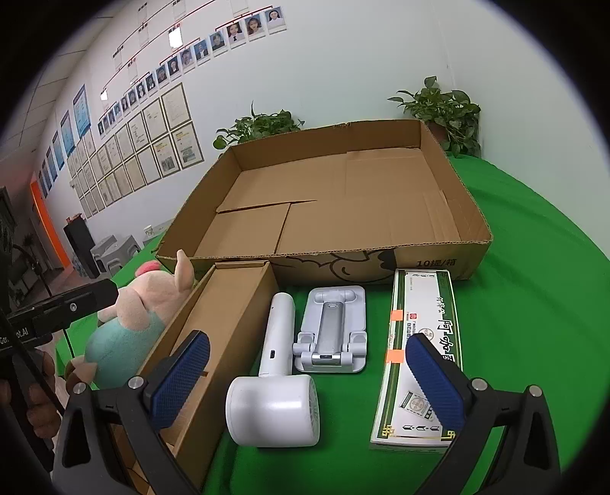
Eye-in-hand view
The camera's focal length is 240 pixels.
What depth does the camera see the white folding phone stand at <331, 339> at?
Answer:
7.5 in
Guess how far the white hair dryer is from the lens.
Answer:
4.9 in
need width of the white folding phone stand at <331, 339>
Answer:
2.3 in
